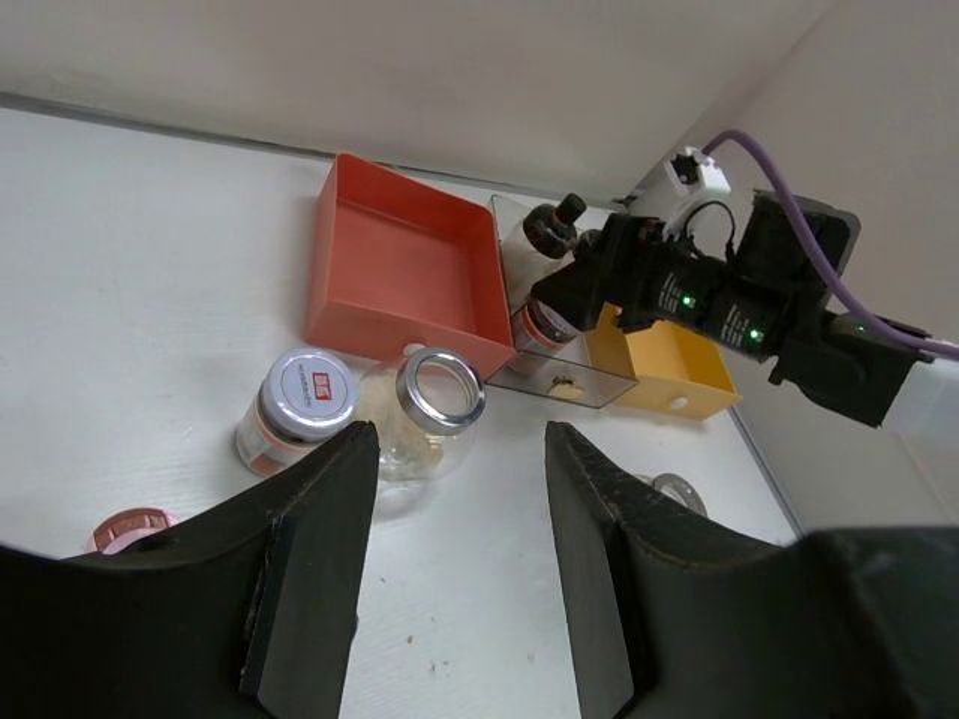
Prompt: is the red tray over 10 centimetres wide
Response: Yep

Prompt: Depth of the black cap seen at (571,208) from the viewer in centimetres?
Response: 59.1 centimetres

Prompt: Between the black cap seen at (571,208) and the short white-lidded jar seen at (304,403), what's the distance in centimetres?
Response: 34.9 centimetres

